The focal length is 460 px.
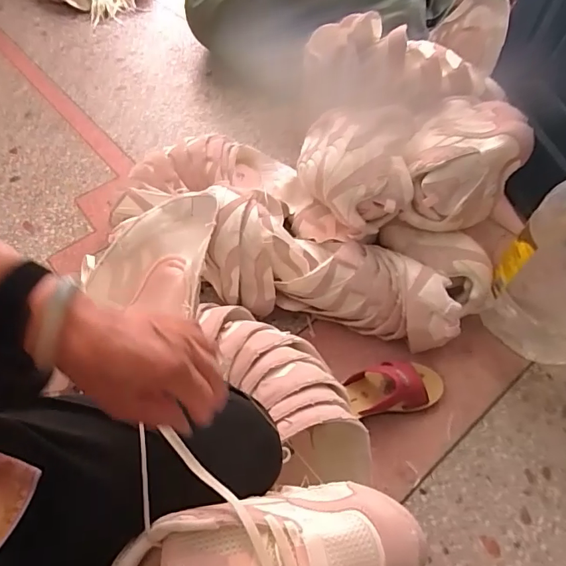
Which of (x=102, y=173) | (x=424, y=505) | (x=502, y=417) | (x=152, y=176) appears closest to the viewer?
(x=424, y=505)

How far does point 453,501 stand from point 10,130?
127.1 centimetres

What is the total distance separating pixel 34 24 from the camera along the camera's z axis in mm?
1408

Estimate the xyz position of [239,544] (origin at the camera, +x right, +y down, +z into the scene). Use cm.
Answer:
(-3.4, 19.1, 34.0)

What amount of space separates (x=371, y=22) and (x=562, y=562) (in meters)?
0.977

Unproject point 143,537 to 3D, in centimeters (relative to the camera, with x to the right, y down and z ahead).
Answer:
(-10.9, 19.6, 34.9)

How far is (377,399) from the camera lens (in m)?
0.777

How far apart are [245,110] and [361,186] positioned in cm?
66.6

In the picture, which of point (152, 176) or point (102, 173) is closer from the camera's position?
point (152, 176)

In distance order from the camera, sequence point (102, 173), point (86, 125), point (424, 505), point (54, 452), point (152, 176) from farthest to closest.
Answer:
point (86, 125) → point (102, 173) → point (152, 176) → point (424, 505) → point (54, 452)

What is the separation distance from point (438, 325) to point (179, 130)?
818 millimetres

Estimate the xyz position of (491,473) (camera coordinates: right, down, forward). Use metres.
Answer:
(0.317, 0.294, 0.766)

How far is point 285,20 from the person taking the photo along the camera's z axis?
1.215 meters

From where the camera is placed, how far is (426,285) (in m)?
0.779

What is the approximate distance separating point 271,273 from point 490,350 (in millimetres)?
429

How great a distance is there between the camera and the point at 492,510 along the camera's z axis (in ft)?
2.410

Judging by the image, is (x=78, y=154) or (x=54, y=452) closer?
(x=54, y=452)

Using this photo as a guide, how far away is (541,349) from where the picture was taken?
837 millimetres

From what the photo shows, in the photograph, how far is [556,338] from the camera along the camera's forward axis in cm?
81.5

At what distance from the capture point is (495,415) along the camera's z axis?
822 millimetres

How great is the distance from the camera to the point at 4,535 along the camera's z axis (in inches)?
10.33

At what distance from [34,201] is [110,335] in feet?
2.868
